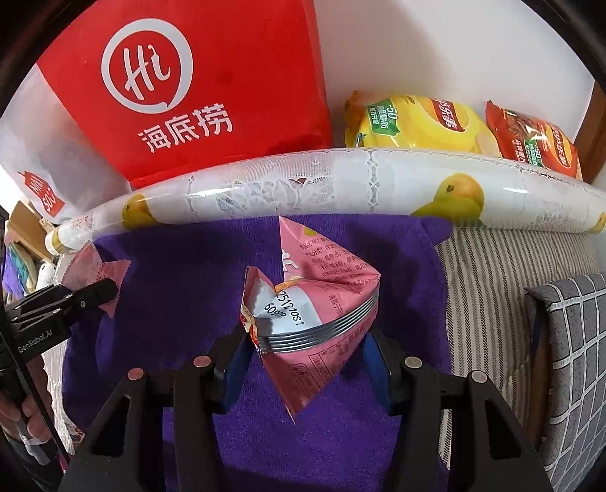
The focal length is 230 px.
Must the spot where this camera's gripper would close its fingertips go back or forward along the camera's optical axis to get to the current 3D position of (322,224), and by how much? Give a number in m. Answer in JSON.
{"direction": "forward", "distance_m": 0.020}

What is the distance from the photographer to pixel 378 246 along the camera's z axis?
14.3 cm

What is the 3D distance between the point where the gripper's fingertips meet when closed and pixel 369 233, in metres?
0.07

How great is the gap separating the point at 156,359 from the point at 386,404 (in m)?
0.18

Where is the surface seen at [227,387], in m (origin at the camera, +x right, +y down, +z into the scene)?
(-0.028, 0.045, 0.068)

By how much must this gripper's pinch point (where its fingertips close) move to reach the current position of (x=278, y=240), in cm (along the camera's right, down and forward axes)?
(-2.1, -4.8, 2.9)

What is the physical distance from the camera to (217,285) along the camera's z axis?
0.565 ft

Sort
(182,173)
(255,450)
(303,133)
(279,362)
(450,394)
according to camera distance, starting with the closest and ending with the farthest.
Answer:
(450,394), (279,362), (255,450), (303,133), (182,173)

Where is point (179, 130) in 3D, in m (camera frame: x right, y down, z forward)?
(-0.101, -0.101, 0.144)

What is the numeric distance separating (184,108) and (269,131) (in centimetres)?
6.8

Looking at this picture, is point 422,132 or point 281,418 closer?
point 281,418

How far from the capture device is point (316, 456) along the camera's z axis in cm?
10.8

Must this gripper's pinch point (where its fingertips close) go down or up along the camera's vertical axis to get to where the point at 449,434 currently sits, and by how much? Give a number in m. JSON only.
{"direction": "down", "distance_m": 0.087}

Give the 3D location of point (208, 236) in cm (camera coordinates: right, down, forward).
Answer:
(-7.5, -1.6, 16.6)

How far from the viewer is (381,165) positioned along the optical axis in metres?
0.13

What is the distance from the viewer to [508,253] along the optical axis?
0.501 feet

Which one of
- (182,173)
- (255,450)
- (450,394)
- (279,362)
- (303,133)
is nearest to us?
(450,394)

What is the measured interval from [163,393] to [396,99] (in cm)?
26.5

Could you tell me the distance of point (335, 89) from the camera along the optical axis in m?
0.21

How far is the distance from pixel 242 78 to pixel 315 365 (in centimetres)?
16.5

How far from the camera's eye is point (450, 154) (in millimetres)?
122

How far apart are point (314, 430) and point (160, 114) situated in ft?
0.81

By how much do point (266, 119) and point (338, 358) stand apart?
0.15 meters

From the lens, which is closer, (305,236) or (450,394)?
(450,394)

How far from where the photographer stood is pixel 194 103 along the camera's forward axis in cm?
12.3

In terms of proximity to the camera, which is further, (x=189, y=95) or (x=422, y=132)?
(x=422, y=132)

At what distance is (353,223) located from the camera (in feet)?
0.48
